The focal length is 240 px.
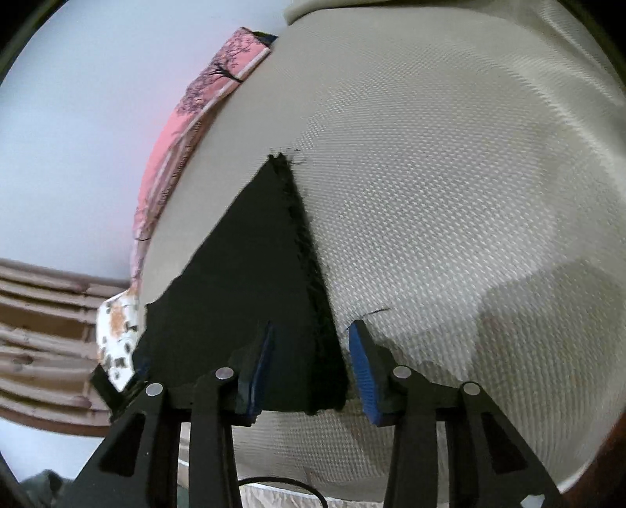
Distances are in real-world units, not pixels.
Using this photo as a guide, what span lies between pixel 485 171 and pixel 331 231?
0.300 feet

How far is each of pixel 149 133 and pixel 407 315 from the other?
74.9 cm

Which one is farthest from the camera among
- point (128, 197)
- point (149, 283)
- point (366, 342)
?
point (128, 197)

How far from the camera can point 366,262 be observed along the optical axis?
11.9cm

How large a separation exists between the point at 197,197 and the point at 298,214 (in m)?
0.238

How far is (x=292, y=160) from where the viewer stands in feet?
0.576

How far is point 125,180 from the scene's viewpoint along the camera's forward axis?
1.985 feet

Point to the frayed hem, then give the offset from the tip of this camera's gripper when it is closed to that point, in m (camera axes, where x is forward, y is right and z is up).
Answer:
(309, 250), offset (0.019, -0.001, 0.045)

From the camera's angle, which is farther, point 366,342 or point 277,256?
point 277,256

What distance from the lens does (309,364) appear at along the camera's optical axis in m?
0.126

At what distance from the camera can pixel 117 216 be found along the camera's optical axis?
0.738 meters

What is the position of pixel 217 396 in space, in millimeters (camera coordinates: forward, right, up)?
(66, -30, -43)

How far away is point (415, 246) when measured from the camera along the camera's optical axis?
0.102 metres

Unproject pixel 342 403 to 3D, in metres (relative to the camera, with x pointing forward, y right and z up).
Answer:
(0.113, 0.017, -0.075)

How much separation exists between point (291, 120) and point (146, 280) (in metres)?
0.675

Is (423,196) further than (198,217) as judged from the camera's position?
No

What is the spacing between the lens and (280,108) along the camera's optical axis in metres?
0.202

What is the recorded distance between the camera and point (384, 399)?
0.218 feet
